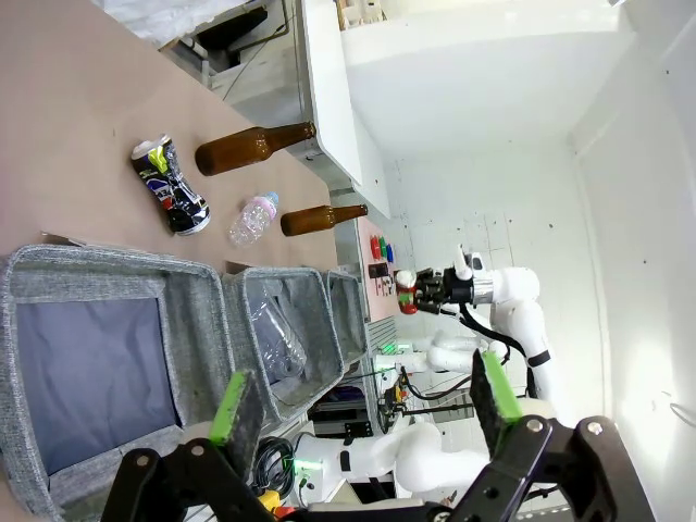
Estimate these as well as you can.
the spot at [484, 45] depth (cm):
173
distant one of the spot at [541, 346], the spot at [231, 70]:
spot at [231, 70]
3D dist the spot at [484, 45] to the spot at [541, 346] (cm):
162
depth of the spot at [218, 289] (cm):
46
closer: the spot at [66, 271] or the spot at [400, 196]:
spot at [66, 271]
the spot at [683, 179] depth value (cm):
152
